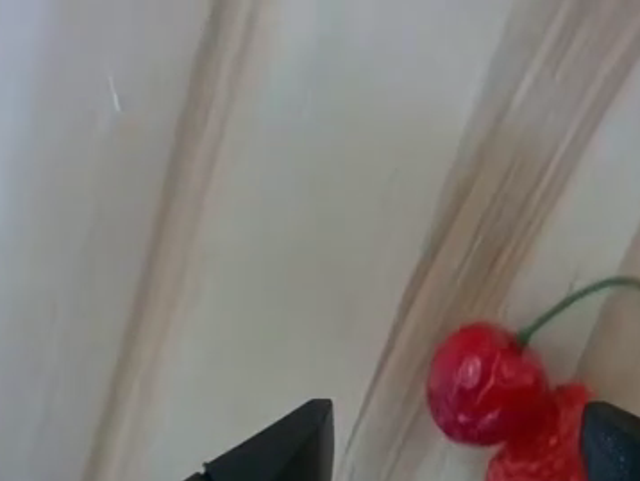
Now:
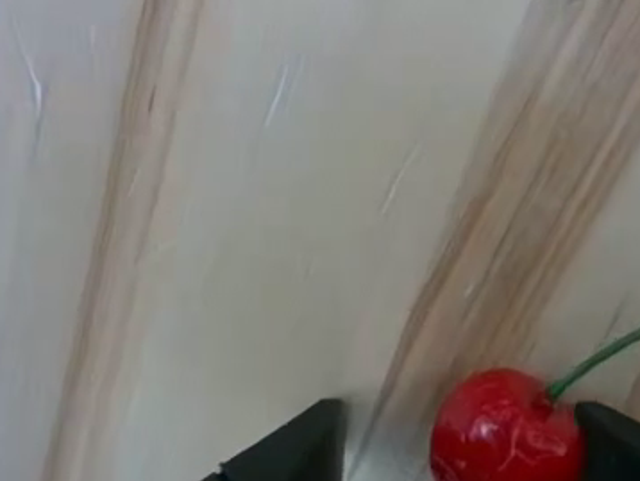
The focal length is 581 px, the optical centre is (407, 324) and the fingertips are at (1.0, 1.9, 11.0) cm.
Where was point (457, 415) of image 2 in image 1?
[447, 354]
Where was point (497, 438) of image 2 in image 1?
[479, 368]
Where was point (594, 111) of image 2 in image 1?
[551, 123]
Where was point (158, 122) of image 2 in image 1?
[210, 133]
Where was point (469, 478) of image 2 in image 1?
[457, 406]
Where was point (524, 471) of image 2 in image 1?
[501, 392]
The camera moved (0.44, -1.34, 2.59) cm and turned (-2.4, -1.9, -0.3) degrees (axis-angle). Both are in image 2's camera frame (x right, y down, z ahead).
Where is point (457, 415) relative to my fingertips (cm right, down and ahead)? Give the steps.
In image 1: (447, 354)
Lens distortion: small
With the camera's turn undone = (447, 354) rotated by (2.4, 1.9, 0.3) degrees = (466, 330)
Parallax in y = 330 - 415 = -85 px
Pixels from centre = 330 - 324 = 6 px
Depth = (focal length * move down - pixels from centre * move ahead) / parallax = (581 * (-1.34) - 6 * 2.59) / (-85) = (-778.54 - 15.54) / (-85) = -794.08 / (-85) = 9.3 cm
Right of the camera = (x - centre x) * depth / focal length = (457 - 407) * 9.3 / 581 = 0.8 cm
Down from the camera = (y - centre y) * depth / focal length = (415 - 324) * 9.3 / 581 = 1.5 cm
Offset = (right, down, depth) - fingertips = (0.8, 1.5, 9.3) - (1.0, 1.9, 11.0) = (-0.2, -0.4, -1.7) cm
Between the fingers? yes
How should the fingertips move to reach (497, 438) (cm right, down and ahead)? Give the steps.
In image 1: (479, 368)
Lens distortion: small
With the camera's turn undone = (479, 368) rotated by (2.4, 1.9, 0.3) degrees = (498, 344)
Parallax in y = 344 - 438 = -94 px
Pixels from centre = 344 - 324 = 20 px
Depth = (focal length * move down - pixels from centre * move ahead) / parallax = (581 * (-1.34) - 20 * 2.59) / (-94) = (-778.54 - 51.8) / (-94) = -830.34 / (-94) = 8.8 cm
Right of the camera = (x - centre x) * depth / focal length = (497 - 407) * 8.8 / 581 = 1.4 cm
Down from the camera = (y - centre y) * depth / focal length = (438 - 324) * 8.8 / 581 = 1.7 cm
Offset = (right, down, depth) - fingertips = (1.4, 1.7, 8.8) - (1.0, 1.9, 11.0) = (0.4, -0.2, -2.2) cm
Between the fingers? yes
